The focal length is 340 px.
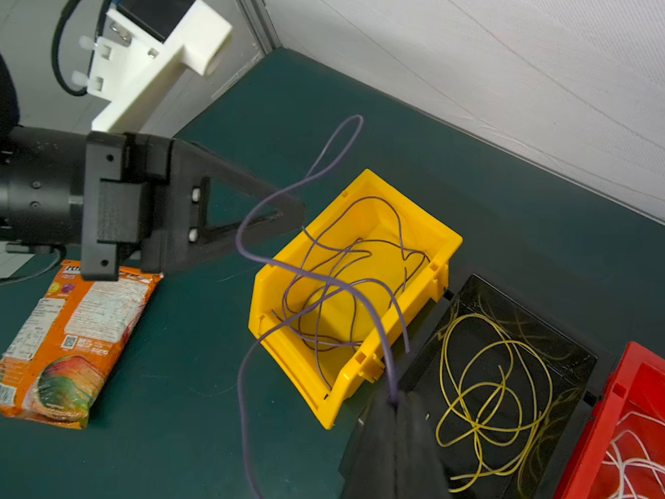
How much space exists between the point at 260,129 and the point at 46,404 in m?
0.38

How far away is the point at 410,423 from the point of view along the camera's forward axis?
0.261ft

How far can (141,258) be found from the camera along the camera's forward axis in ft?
0.67

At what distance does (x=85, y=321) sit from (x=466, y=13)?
524 mm

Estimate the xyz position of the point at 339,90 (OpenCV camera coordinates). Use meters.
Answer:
(0.015, -0.241, 0.534)

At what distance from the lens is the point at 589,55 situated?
11.08 inches

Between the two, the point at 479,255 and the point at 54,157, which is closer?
the point at 54,157

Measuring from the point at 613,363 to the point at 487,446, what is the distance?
120 mm

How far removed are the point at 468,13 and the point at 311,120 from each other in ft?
0.84

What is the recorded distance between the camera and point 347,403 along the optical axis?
1.079 ft

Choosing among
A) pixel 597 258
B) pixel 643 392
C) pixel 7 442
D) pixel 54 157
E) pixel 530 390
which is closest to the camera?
pixel 54 157

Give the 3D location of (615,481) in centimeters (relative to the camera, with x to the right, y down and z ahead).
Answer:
(21.5, 16.5, 23.7)

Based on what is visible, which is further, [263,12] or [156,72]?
[263,12]

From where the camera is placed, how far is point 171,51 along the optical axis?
0.20 meters

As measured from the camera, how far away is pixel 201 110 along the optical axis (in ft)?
1.95

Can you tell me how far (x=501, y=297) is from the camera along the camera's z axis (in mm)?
259

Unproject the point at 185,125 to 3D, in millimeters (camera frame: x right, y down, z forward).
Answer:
(-229, -188, 579)

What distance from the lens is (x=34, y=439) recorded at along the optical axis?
1.319 feet

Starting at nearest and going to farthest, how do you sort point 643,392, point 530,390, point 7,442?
1. point 643,392
2. point 530,390
3. point 7,442

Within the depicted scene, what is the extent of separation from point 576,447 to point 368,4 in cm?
51.5

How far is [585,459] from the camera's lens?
193 millimetres

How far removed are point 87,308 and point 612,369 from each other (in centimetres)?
49.7
